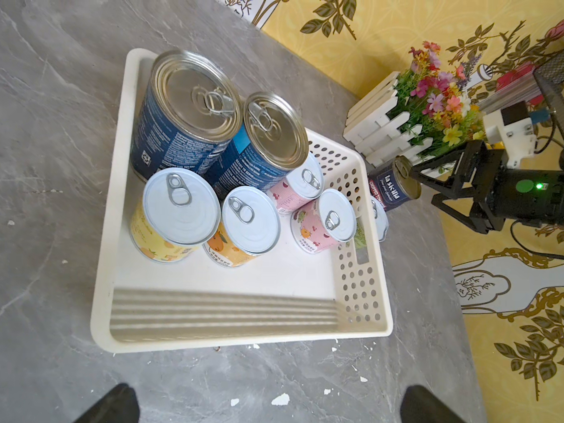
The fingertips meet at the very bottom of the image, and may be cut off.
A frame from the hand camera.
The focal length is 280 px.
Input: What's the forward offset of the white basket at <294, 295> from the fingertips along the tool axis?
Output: 25.7 centimetres from the fingertips.
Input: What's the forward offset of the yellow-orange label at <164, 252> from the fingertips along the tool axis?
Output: 17.6 centimetres from the fingertips.
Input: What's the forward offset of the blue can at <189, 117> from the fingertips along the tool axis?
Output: 19.7 centimetres from the fingertips.
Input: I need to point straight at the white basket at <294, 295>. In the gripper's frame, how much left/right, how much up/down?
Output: You'd move 4.3 centimetres right and 15.2 centimetres down.
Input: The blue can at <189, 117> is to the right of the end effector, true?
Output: No.
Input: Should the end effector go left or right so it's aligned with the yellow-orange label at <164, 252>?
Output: Looks like left.
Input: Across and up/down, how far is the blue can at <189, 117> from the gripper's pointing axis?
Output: It's 6.5 centimetres left and 7.0 centimetres up.
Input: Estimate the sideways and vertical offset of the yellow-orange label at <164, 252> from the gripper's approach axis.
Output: Move 9.8 centimetres left and 4.3 centimetres down.
